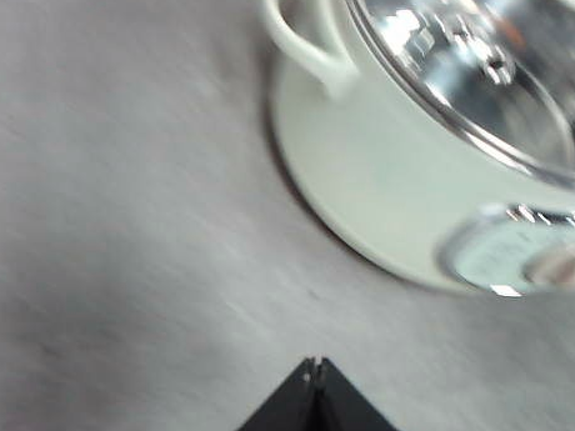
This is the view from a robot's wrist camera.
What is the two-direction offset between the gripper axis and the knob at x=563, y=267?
134 mm right, then 39 mm down
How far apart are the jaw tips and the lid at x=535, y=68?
approximately 384 mm
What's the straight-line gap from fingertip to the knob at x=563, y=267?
approximately 222 mm
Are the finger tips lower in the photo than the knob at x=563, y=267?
yes
